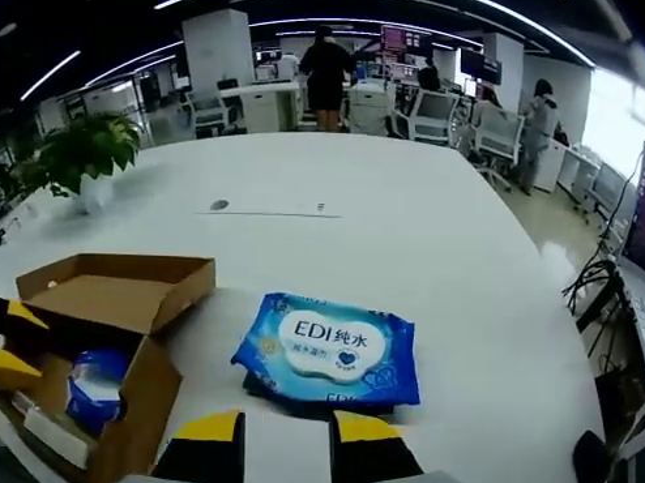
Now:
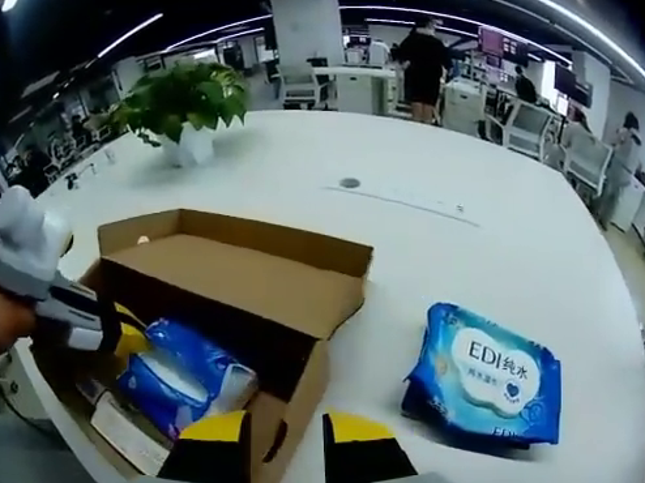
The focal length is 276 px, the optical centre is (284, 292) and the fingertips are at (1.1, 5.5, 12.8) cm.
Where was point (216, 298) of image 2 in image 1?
[89, 318]
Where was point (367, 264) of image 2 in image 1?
[193, 272]
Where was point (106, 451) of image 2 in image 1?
[44, 453]
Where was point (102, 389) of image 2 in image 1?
[32, 404]
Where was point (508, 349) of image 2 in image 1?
[342, 322]
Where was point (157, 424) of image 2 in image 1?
[78, 424]
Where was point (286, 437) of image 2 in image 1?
[128, 410]
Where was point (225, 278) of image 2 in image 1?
[99, 304]
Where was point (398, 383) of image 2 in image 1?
[232, 365]
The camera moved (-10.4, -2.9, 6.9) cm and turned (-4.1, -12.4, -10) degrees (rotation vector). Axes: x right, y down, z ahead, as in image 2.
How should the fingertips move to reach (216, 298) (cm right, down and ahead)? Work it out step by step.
Same point in image 1: (89, 318)
Lens distortion: too large to triangulate
Estimated depth ~ 22.3 cm
Right of the camera = (x - centre x) * depth / focal length = (216 - 284) * 22.3 / 276 = -5.5 cm
Down from the camera = (y - centre y) * depth / focal length = (298 - 292) * 22.3 / 276 = 0.5 cm
Offset = (right, down, depth) - fingertips = (-5.5, 0.5, 22.3) - (1.1, 5.5, 12.8) = (-6.6, -5.0, 9.5) cm
Is that point where the fingertips would close? no
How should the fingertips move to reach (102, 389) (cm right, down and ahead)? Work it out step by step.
Same point in image 1: (32, 404)
Lens distortion: too large to triangulate
Estimated depth ~ 23.8 cm
Right of the camera ~ -19.8 cm
Down from the camera ~ 10.5 cm
Offset = (right, down, depth) - fingertips = (-19.8, 10.5, 23.8) - (1.1, 5.5, 12.8) = (-20.9, 5.0, 11.0) cm
Is that point where the fingertips would close? no
